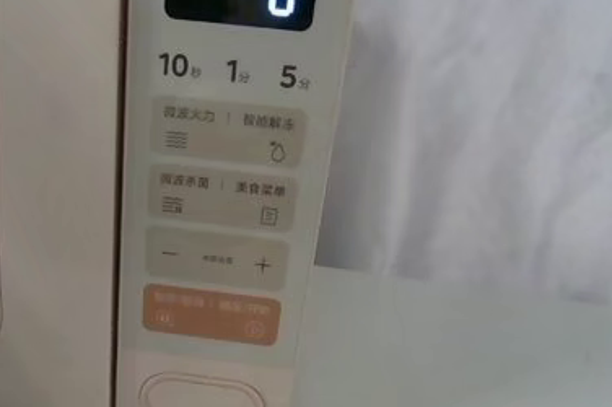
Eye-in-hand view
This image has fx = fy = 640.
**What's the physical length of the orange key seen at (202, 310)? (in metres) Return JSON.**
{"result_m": 0.059}

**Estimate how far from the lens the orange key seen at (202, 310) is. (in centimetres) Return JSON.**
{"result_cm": 27.5}

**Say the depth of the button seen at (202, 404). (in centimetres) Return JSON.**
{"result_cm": 29.5}

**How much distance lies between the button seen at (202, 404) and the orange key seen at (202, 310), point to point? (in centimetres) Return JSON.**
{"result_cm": 4.9}

